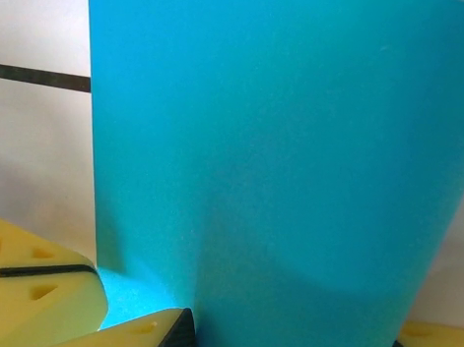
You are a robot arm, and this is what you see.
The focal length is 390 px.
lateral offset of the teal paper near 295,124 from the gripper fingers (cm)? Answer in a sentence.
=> It comes to 0.1 centimetres to the right.
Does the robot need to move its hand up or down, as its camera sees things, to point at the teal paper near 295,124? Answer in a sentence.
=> The gripper should go up.
